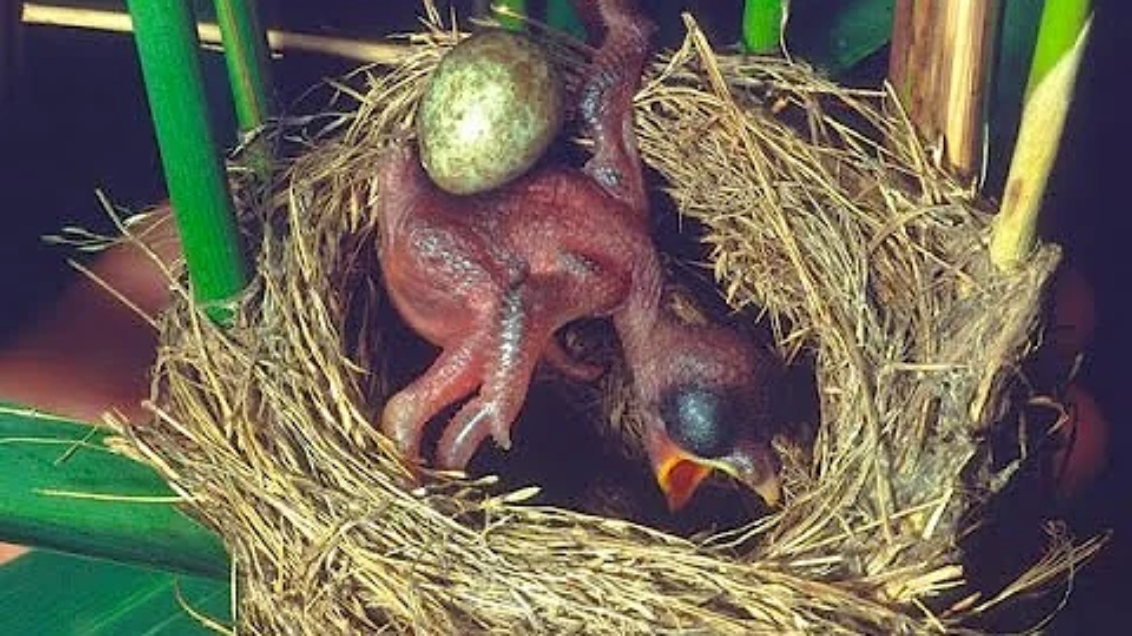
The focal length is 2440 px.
Query: Looking at this photo, what's the depth of the pale green egg @ (489, 111)?
Result: Around 10.0 inches
Query: Which has more distance from the camera: the spot at pixel (944, 20) or the spot at pixel (1111, 319)?
Result: The spot at pixel (1111, 319)
Query: I need the actual distance from the spot at pixel (899, 521) to the pale green egg @ (489, 111), not the on-screen one.
Result: Around 2.4 inches
Query: Now find how far the spot at pixel (581, 340) is from the spot at pixel (944, 20).
Result: Around 2.4 inches
Query: How far from the camera would you say the spot at pixel (899, 521) is?
Result: Around 9.5 inches
Query: Give me the depth of the spot at pixel (581, 340).
Result: Around 11.4 inches
